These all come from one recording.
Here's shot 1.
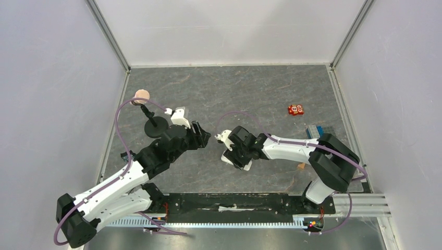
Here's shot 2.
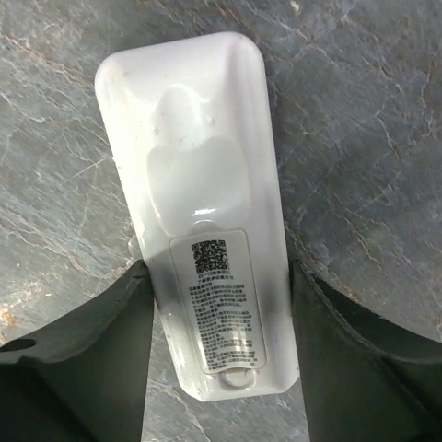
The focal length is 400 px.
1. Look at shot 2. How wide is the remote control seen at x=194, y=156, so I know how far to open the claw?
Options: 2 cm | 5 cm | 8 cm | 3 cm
5 cm
